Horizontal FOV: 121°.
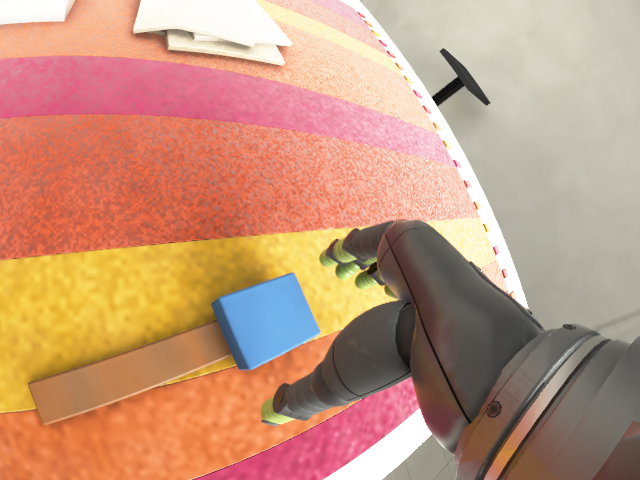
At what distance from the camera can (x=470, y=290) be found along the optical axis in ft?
0.27

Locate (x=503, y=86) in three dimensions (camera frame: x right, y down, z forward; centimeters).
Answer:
(133.5, -111.7, 173.2)

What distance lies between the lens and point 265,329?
197mm

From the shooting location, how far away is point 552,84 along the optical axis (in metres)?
1.45

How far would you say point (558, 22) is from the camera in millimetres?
1268

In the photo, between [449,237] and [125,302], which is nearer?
[125,302]

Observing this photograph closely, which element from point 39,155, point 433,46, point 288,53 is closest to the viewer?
point 39,155

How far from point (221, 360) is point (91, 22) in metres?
0.40

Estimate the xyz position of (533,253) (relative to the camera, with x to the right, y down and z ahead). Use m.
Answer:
(1.469, 0.093, 1.732)

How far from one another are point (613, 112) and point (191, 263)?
2.32m

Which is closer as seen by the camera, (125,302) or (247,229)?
(125,302)

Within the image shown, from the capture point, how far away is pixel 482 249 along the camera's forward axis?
547 mm

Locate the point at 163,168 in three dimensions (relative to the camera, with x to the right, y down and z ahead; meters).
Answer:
(-0.132, -0.060, 0.228)

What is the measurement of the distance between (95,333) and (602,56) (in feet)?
8.39

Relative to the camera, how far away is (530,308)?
175.6 centimetres

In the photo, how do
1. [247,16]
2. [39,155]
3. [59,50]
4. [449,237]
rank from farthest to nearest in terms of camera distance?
[449,237] → [247,16] → [59,50] → [39,155]

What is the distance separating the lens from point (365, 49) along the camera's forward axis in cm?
63.5

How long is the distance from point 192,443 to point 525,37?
2.62 metres

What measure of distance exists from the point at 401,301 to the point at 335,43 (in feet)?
2.03

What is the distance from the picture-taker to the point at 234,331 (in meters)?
0.18

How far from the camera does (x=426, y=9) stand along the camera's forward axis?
2056 millimetres

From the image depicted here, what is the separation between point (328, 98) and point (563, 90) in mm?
2048

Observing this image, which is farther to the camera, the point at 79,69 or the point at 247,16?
the point at 247,16
